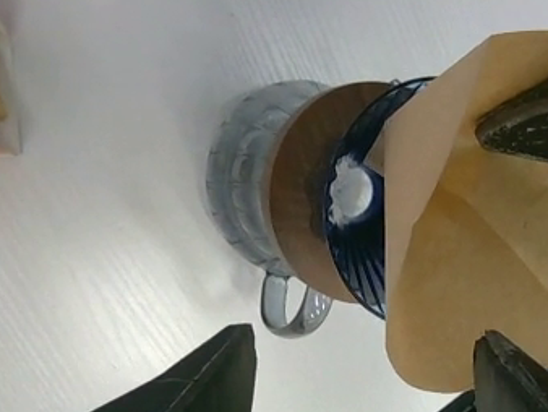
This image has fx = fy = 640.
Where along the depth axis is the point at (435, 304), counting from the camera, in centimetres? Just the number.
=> 19.2
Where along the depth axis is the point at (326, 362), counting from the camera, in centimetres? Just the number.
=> 40.3
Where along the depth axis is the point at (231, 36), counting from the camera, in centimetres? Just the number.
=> 36.4
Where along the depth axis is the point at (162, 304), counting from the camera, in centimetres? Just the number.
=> 36.5
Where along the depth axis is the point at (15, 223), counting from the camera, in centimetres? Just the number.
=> 33.7
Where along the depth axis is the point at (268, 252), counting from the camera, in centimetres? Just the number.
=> 33.6
